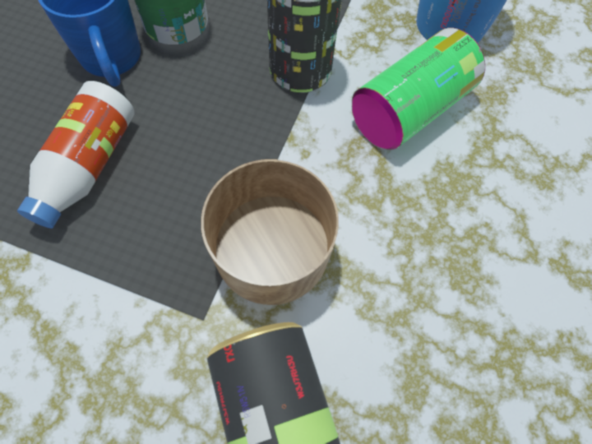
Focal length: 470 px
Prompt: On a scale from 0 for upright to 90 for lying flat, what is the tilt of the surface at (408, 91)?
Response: 74°

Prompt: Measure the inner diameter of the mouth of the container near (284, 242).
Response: 4.0 in

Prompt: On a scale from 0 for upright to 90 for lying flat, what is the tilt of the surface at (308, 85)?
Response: 0°

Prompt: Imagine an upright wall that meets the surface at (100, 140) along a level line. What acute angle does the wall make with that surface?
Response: 30°

